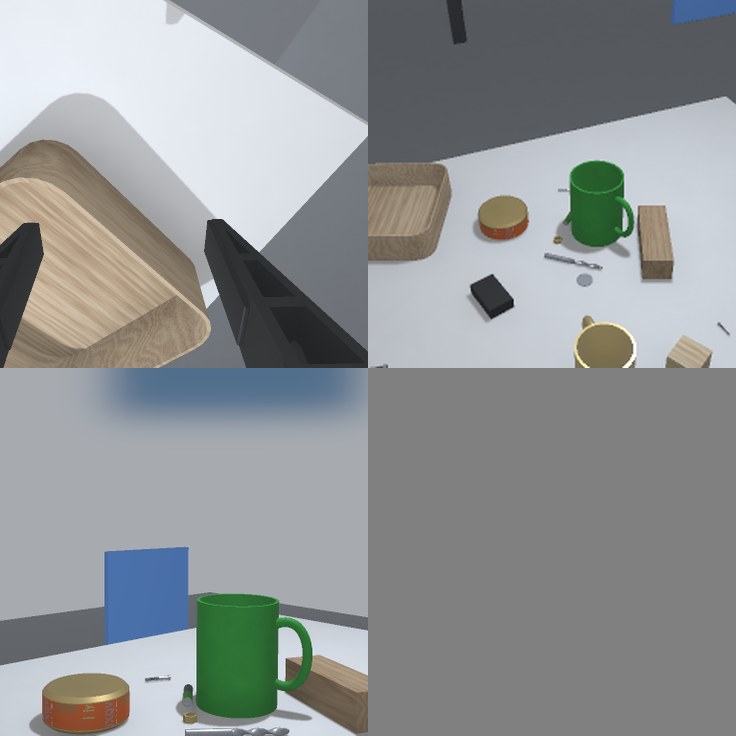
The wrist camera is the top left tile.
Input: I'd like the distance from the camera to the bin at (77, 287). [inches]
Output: Looks like 10.8 in.
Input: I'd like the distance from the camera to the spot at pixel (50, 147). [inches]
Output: Looks like 7.5 in.
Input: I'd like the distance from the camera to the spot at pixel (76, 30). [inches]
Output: Looks like 6.7 in.
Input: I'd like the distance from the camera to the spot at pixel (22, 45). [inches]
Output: Looks like 6.6 in.
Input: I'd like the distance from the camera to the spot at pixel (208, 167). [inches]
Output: Looks like 9.3 in.
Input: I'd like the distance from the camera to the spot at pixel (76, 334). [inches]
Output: Looks like 12.1 in.
